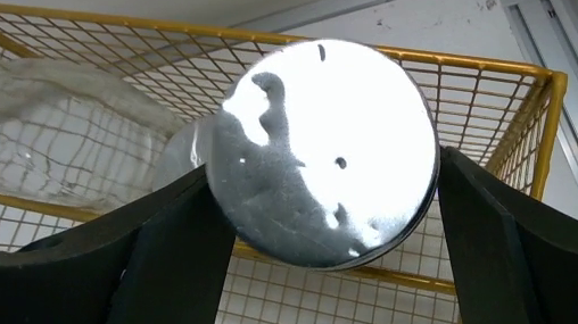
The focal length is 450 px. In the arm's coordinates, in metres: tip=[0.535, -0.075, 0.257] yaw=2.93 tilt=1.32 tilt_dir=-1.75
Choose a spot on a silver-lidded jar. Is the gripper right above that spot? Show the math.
Silver-lidded jar: at (324, 156)
Spot straight below the gripper: (340, 157)
Offset right in the picture ≈ 0.004 m
Offset up in the picture ≈ -0.011 m
Picture right, in the arm's axes = (cos(yaw), sin(yaw)) = (cos(2.93), sin(2.93)) = (-0.978, 0.210)
Picture up, in the arm's axes = (-sin(yaw), cos(yaw)) = (-0.210, -0.978)
Move = offset right × picture right + offset up × picture up = 0.004 × (-0.978, 0.210) + (-0.011) × (-0.210, -0.978) = (-0.002, 0.012) m
New position = tip + move = (0.535, -0.075) + (-0.002, 0.012) = (0.533, -0.063) m
Distance to move = √((-0.002)² + 0.012²) = 0.012 m
Lined up (within 0.02 m)? 0.012 < 0.02, so yes
